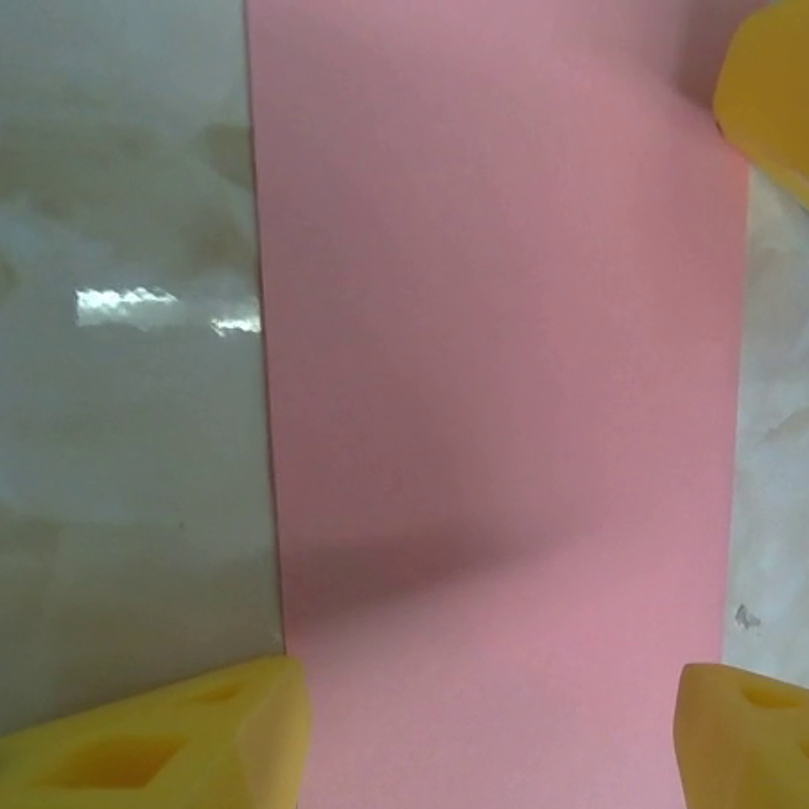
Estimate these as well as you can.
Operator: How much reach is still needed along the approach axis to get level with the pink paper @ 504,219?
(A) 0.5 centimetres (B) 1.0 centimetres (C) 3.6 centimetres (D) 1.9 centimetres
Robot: (C)
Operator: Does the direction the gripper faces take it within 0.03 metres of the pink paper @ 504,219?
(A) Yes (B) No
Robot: (B)
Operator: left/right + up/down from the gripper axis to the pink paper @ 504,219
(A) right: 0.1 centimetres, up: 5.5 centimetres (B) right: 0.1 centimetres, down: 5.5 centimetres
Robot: (A)
